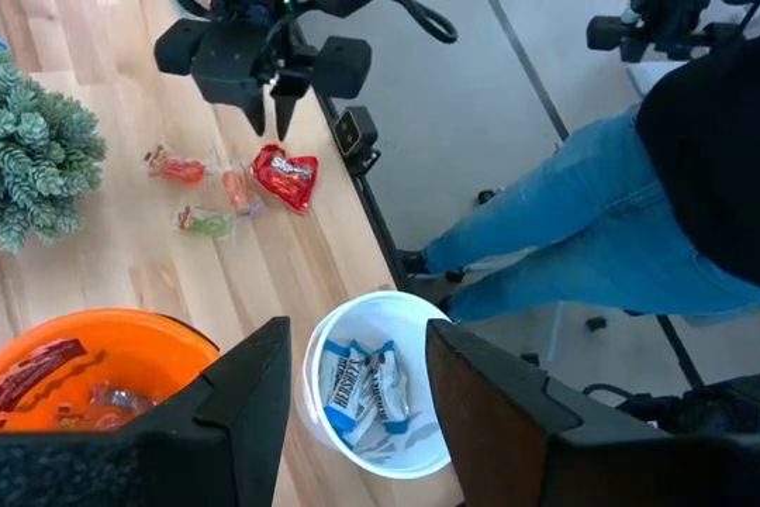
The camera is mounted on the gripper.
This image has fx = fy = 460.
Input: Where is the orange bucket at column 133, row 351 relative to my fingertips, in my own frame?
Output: Left 5.9 inches / down 5.0 inches / forward 7.8 inches
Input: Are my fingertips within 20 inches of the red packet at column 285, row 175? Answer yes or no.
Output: Yes
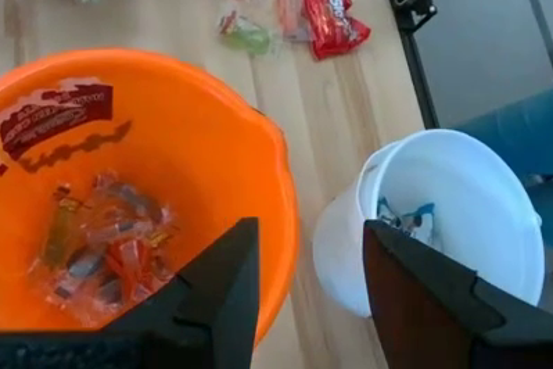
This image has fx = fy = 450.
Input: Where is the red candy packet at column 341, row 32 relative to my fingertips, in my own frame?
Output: Right 2.2 inches / up 0.9 inches / forward 14.5 inches
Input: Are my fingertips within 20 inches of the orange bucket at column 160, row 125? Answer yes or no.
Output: Yes
